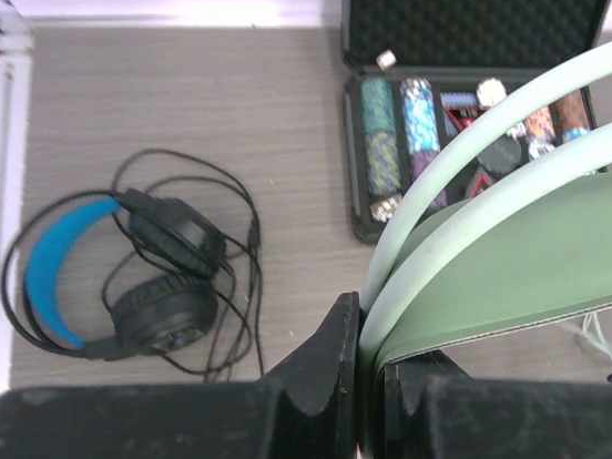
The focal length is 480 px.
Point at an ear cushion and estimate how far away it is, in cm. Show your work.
Pixel: (157, 241)
Edge pixels: (131, 223), (211, 276)
Size in pixels = sqrt((211 - 131)**2 + (276 - 223)**2) = 96 px
True size ~ 9.4 cm
Distance = focal length * true size / size in pixels = 480 * 9.4 / 96 = 47.0 cm
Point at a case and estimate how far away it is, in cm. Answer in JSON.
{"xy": [470, 28], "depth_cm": 60.3}
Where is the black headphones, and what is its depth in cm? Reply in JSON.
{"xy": [164, 314], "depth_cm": 44.5}
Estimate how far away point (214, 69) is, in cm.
62.6
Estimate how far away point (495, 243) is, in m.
0.101
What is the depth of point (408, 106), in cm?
58.5
